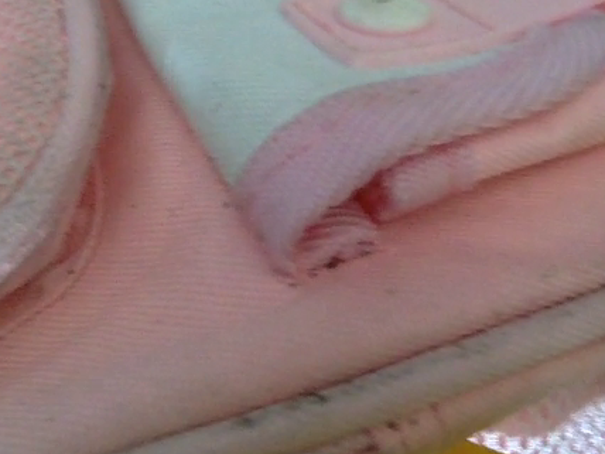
How far is the spot at 571,450 from where the picture was taken?
9.9 cm.
How far off is the spot at 546,218 from whoever took this picture?
6.9 cm.
depth from camera for the spot at 324,344
6.1 cm.
Range to the spot at 211,328?
6.3 cm.
I need the actual distance from the spot at 273,224 to the spot at 324,344, not the on-screen one.
1.5 cm.
What depth does the camera see the spot at 273,224 at?
6.4 cm.
